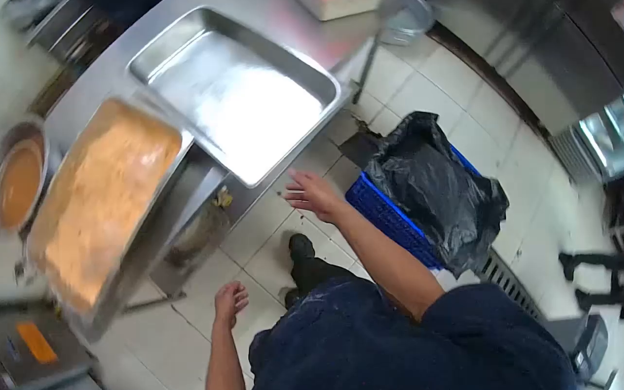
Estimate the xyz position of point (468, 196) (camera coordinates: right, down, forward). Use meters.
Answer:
(0.653, -0.008, 1.132)

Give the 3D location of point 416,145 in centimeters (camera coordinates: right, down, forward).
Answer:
(44.6, -21.5, 121.5)

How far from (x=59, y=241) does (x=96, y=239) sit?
0.496 ft

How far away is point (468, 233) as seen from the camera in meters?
1.09

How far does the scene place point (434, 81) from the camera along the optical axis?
167.6 cm

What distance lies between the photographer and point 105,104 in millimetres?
654

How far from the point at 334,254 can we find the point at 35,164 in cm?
127.0

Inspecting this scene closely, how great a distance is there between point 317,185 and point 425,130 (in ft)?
2.77

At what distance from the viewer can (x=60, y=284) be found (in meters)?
0.56

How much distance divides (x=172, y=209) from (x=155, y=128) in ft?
0.70

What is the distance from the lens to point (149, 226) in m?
0.62

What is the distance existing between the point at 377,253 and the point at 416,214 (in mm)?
698

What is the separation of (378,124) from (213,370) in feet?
4.73

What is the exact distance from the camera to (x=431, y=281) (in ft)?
1.42

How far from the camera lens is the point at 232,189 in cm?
125.2

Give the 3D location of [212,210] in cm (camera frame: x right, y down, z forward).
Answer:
(-41.9, 6.4, 123.0)

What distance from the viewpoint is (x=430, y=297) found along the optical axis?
0.42 meters

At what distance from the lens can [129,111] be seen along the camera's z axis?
669 mm
